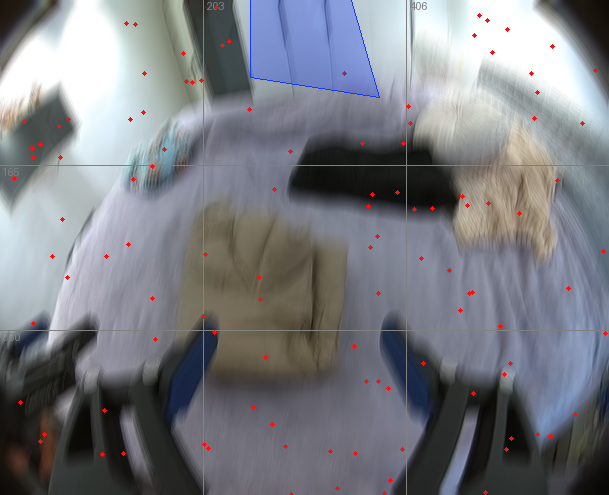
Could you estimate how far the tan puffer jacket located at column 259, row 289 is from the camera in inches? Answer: 11.0
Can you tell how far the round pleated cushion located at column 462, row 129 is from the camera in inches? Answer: 19.4
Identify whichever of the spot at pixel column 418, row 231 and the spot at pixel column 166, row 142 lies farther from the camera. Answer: spot at pixel column 166, row 142
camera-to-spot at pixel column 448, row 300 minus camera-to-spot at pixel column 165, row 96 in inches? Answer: -48.1
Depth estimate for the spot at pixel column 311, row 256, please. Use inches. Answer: 11.5
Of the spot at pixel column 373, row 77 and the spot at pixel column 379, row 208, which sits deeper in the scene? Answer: spot at pixel column 373, row 77
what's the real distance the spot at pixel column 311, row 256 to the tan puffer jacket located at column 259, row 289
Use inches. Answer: 3.0
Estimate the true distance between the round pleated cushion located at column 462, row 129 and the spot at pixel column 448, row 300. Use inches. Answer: 20.5
